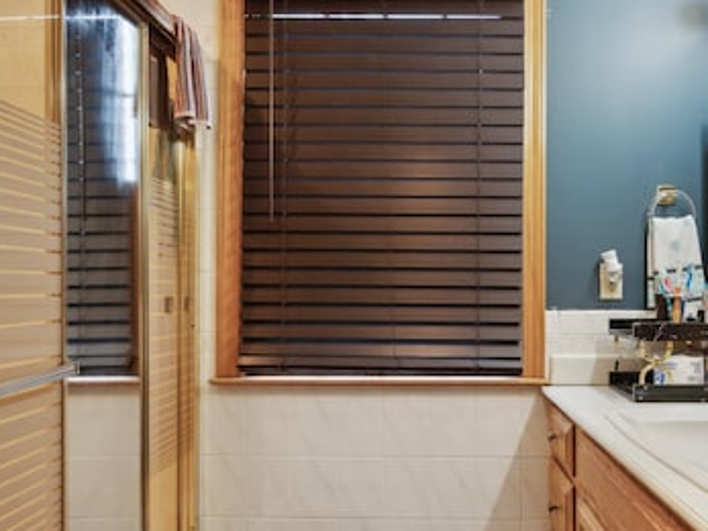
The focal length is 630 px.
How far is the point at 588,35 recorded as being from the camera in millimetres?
2195

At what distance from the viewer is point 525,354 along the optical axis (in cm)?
216

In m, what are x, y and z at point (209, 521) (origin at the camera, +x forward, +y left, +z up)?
(2.27, 0.50, -0.91)

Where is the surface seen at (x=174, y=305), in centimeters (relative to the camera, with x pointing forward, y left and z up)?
(216, 58, -13)

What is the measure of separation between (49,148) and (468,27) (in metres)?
1.44

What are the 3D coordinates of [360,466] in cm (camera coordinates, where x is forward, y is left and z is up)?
(220, -3, -71)

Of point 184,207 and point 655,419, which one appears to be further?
point 184,207

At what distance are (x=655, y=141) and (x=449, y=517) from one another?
4.99 feet

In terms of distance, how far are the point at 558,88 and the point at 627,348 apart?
95 centimetres

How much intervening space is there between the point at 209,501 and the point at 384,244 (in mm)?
1099

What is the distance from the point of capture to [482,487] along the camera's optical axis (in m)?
2.14

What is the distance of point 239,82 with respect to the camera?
2.32 m

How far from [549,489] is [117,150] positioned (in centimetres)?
170

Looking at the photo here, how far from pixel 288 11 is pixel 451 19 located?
581 millimetres

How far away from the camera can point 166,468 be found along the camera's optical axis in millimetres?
2080

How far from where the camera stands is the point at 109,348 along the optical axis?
5.81ft

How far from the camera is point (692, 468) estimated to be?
3.28 ft

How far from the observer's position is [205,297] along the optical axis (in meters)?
2.31

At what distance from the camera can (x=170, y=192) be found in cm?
215

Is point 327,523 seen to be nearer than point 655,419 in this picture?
No

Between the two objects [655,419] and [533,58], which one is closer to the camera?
[655,419]
